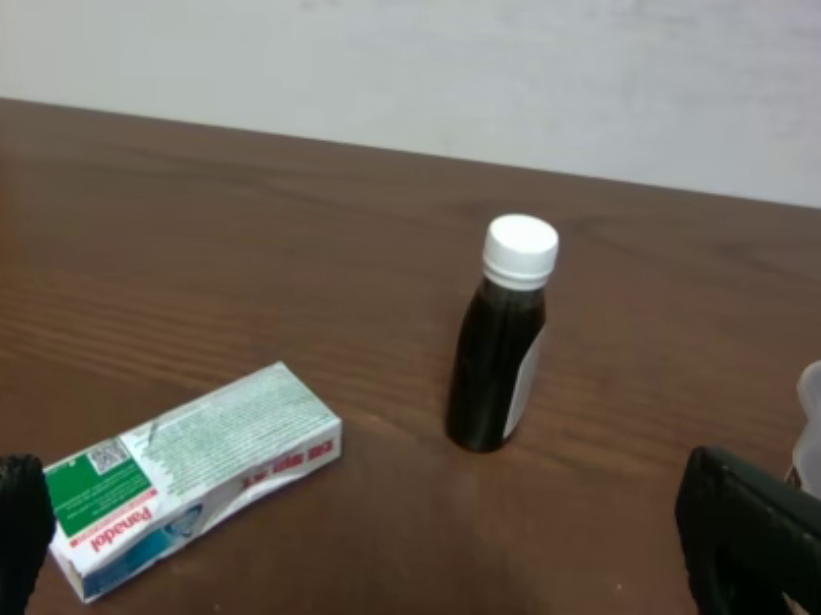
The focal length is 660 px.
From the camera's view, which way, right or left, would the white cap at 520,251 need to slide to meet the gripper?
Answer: Left.
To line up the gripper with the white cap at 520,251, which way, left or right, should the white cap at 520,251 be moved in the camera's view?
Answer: Left.
